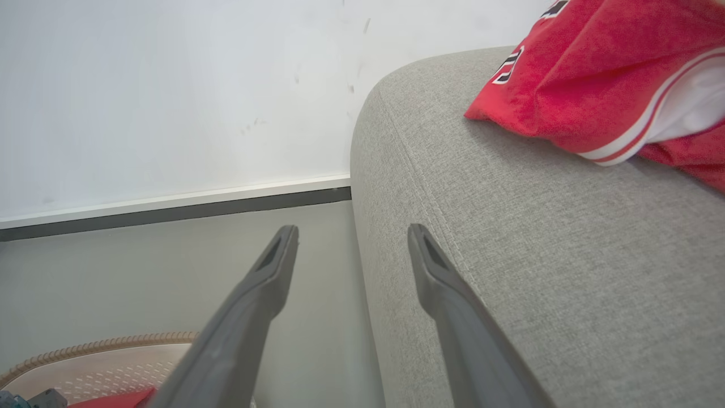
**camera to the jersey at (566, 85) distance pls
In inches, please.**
That's 4.9in.

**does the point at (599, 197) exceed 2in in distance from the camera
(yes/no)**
yes

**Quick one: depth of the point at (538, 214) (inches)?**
Around 5.3in.

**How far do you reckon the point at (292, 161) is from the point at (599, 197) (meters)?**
0.516m or so.

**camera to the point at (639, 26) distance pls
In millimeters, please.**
Approximately 96mm.

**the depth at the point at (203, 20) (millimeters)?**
Roughly 390mm.

